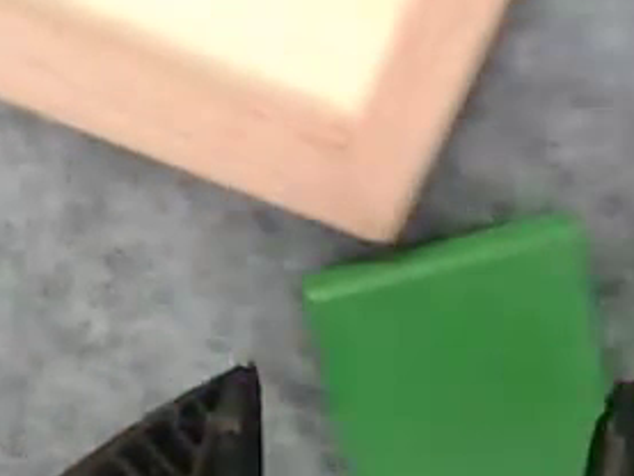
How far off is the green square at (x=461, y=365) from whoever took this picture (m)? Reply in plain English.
The distance between the lens and the green square at (x=461, y=365) is 0.128 meters.
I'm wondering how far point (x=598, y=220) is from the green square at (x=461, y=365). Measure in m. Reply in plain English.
The green square at (x=461, y=365) and point (x=598, y=220) are 0.027 meters apart.
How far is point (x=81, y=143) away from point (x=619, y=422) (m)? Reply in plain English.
Between point (x=81, y=143) and point (x=619, y=422), the distance is 0.073 meters.
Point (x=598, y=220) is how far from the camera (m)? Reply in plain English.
Looking through the camera, point (x=598, y=220) is about 0.134 meters away.
